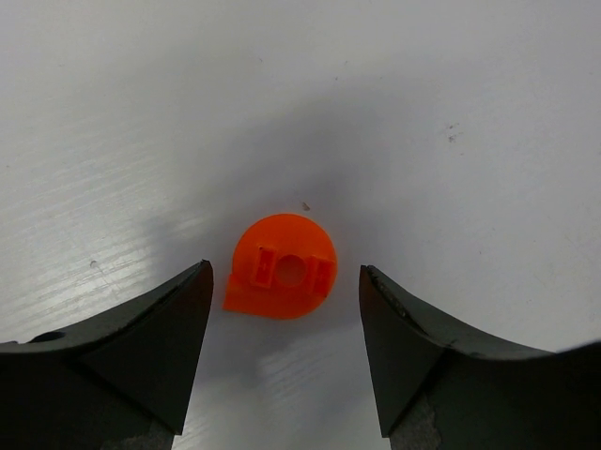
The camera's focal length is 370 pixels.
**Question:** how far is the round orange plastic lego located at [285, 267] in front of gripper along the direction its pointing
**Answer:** Approximately 6 mm.

